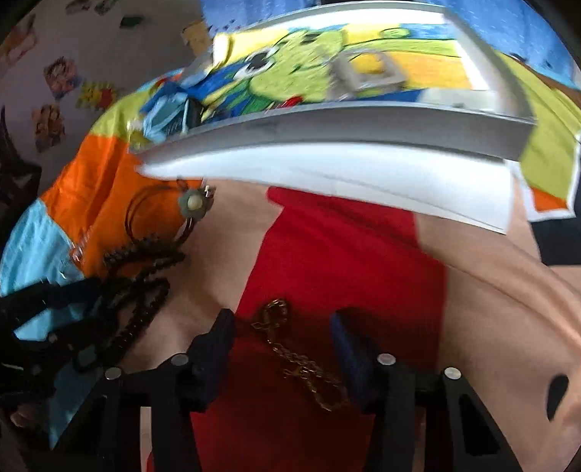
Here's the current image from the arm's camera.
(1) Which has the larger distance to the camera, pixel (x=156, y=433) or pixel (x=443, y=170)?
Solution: pixel (x=443, y=170)
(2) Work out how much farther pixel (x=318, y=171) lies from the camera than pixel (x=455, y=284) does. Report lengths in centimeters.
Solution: 5.2
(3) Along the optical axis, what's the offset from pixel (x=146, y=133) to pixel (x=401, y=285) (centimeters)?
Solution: -9.2
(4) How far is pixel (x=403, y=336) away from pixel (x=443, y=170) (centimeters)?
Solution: 10.0
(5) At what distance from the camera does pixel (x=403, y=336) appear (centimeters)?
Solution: 9.7
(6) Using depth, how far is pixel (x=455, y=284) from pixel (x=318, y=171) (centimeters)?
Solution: 10.7
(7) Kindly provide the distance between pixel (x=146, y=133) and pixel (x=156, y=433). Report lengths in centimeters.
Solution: 26.1
